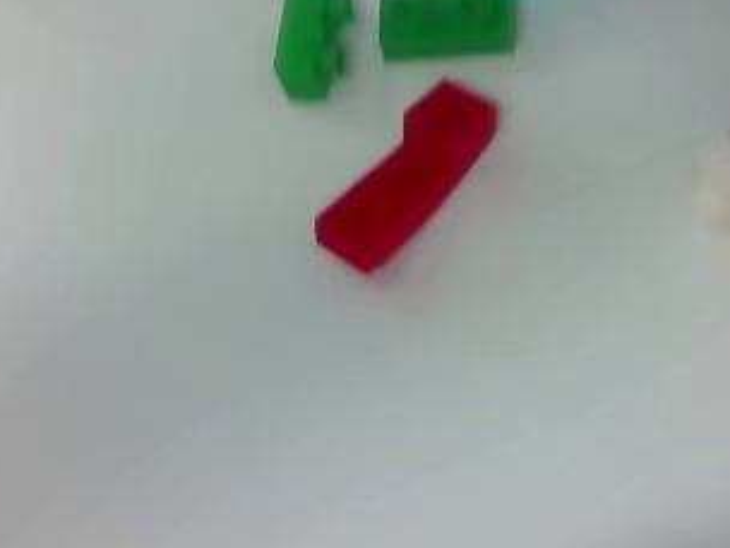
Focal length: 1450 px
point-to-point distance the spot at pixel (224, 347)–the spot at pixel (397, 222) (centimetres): 4.7
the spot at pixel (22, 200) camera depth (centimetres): 35.2
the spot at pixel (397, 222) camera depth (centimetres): 31.6
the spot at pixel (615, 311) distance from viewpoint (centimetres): 30.7
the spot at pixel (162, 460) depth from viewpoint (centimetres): 31.4
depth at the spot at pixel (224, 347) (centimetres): 32.2
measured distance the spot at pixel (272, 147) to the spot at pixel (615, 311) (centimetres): 9.2
